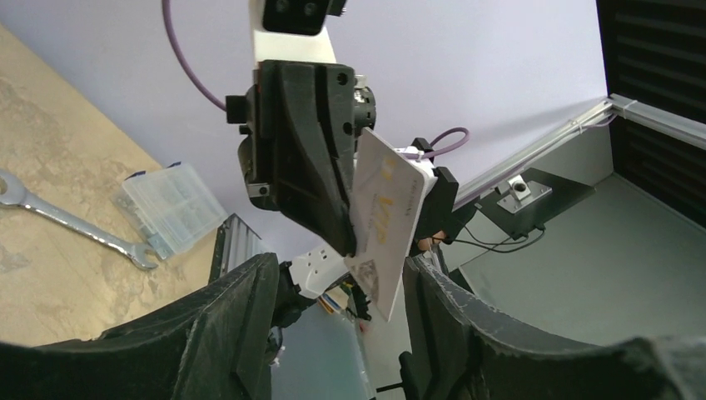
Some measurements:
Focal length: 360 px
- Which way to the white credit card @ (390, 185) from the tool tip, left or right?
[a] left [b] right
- [b]
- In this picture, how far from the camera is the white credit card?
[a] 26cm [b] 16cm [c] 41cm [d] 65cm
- [b]
